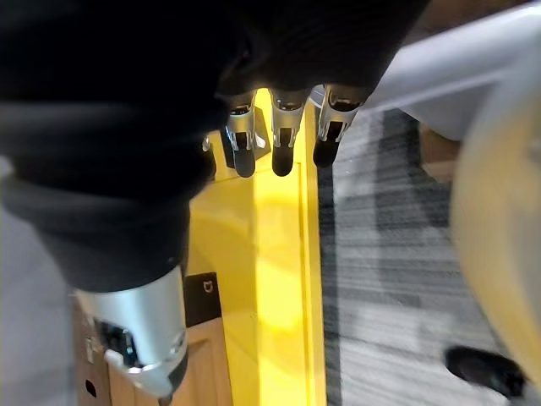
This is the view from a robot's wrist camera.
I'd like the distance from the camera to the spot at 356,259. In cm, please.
Maybe 59.6 centimetres.
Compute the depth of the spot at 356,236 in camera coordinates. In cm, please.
Close to 59.8 centimetres.
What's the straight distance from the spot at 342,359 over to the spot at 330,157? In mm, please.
My estimate is 608 millimetres.
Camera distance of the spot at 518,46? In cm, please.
About 12.3 centimetres from the camera.
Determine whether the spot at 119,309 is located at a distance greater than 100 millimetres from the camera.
nope
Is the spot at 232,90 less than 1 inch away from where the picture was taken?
nope
